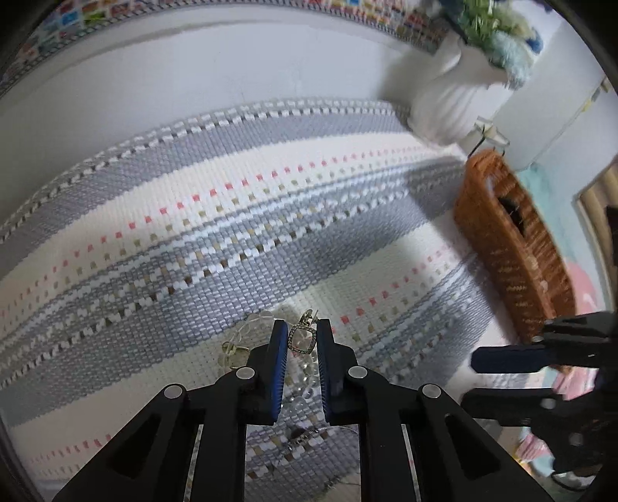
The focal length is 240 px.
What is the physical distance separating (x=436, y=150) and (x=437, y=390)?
0.34 meters

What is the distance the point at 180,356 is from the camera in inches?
4.62

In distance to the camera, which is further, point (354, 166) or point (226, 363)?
point (354, 166)

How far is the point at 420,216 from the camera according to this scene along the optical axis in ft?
0.69

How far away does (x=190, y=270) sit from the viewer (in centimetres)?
13.8

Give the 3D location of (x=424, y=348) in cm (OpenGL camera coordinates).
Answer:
(9.2, -6.4, -15.6)

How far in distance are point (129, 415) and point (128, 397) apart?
12 mm

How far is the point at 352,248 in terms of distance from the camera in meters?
0.17

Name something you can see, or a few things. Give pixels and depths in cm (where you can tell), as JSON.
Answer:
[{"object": "thin chain", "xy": [309, 432]}, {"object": "striped mat", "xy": [270, 217], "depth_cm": 16.7}, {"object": "clear bead bracelet", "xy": [301, 371]}, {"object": "wicker basket", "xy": [509, 247]}, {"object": "square earring", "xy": [302, 339], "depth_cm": 13.6}]

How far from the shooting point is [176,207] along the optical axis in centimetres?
14.7

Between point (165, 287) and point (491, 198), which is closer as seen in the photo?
point (165, 287)

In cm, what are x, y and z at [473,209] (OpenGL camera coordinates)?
(16.8, 5.4, -18.8)

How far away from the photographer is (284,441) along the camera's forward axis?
0.11 meters

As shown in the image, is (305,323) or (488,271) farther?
(488,271)

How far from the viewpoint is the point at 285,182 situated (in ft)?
0.59

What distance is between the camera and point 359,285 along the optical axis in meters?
0.16

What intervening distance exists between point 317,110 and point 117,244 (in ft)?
0.76

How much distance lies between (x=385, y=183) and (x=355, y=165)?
1.33 inches
